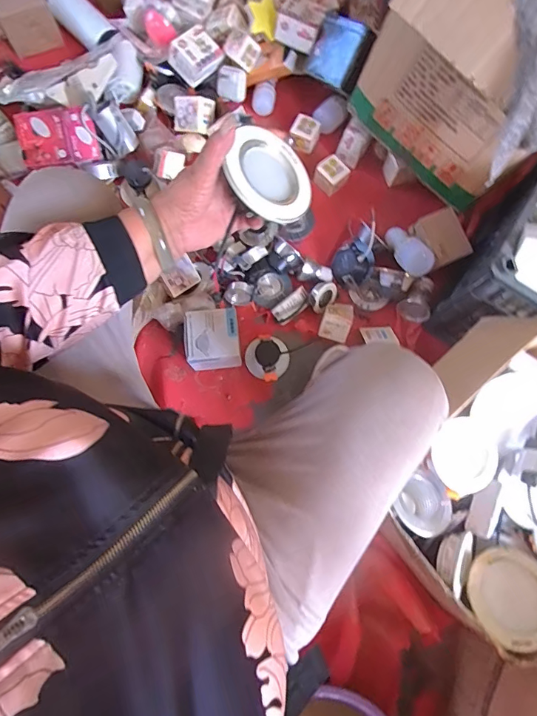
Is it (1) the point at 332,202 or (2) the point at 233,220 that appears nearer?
(2) the point at 233,220

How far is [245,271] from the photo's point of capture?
2.956 feet

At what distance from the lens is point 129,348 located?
19.56 inches

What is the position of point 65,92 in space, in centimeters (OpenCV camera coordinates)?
(-41.8, -54.6, 89.6)

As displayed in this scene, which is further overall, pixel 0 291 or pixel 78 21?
pixel 78 21

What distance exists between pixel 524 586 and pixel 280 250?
2.221 feet

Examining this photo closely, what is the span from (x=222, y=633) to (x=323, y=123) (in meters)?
1.02

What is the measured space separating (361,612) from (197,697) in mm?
643

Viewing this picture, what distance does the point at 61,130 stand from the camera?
908mm

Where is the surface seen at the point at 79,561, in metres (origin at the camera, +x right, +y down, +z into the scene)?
(-0.098, 0.105, 0.224)

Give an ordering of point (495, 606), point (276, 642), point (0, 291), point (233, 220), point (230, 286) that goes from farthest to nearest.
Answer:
point (230, 286)
point (495, 606)
point (233, 220)
point (0, 291)
point (276, 642)

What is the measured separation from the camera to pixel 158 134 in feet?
3.23

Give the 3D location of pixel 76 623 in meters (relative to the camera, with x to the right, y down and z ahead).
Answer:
(-0.088, 0.122, 0.200)

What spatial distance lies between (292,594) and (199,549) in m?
0.19

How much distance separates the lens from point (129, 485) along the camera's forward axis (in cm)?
26.1

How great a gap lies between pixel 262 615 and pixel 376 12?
4.116 ft

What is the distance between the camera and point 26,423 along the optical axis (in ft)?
0.85

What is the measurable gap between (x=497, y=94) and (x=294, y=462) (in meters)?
0.58

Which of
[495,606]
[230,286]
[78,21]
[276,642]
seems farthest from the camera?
[78,21]

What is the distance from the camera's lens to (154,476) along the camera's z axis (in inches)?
10.76

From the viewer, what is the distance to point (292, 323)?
882 mm

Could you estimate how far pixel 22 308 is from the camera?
14.22 inches

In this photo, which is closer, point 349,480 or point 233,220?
point 349,480
